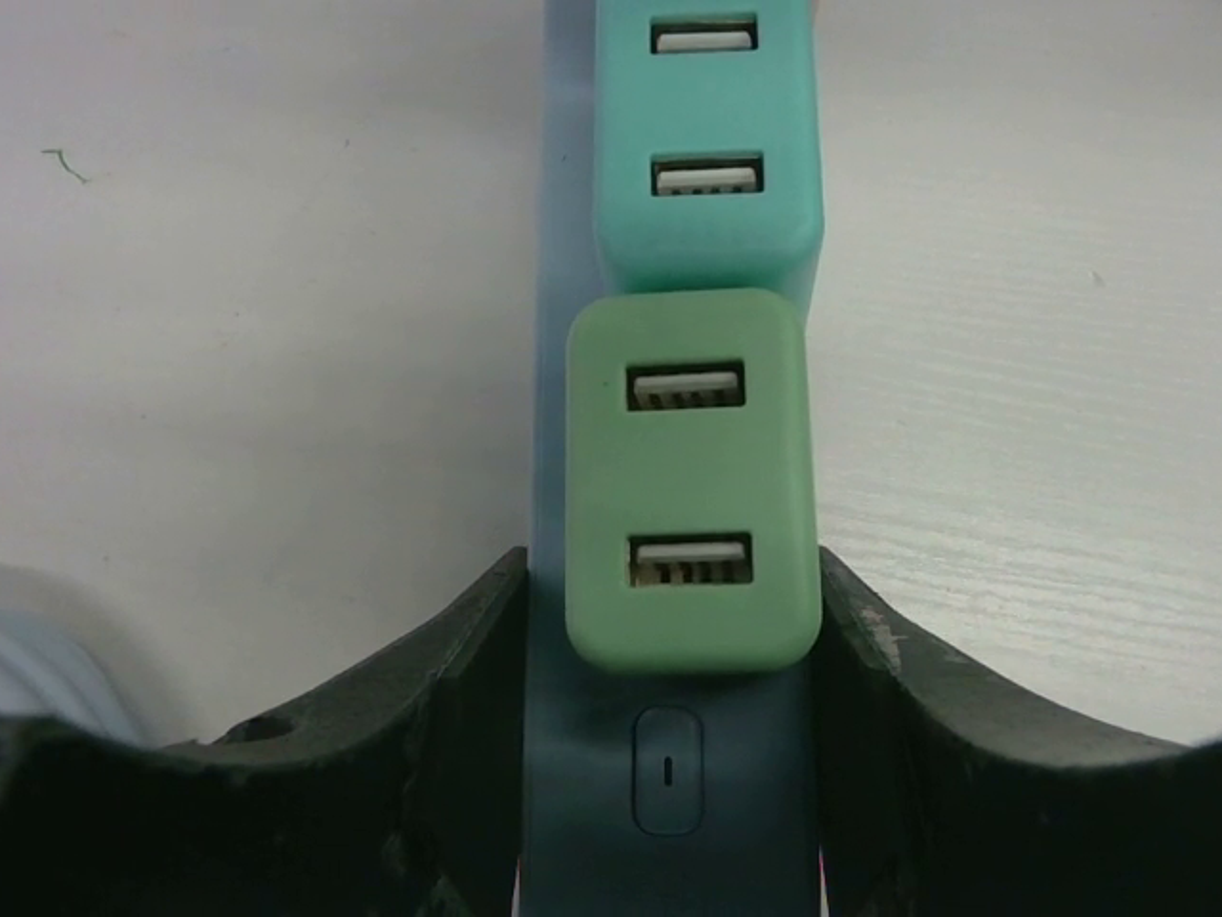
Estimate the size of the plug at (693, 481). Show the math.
Physical size ≈ 3.9 cm
Endpoints: (693, 291), (693, 673)
Apparent size = 673 - 291 = 382 px
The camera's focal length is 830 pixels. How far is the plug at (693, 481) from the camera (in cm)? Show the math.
Depth = focal length * physical size / apparent size = 830 * 3.9 / 382 = 8.5 cm
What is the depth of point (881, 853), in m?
0.085
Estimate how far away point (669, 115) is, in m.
0.092
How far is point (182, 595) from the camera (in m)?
0.172
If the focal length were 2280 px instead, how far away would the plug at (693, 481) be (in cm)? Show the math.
Depth = focal length * physical size / apparent size = 2280 * 3.9 / 382 = 23.3 cm
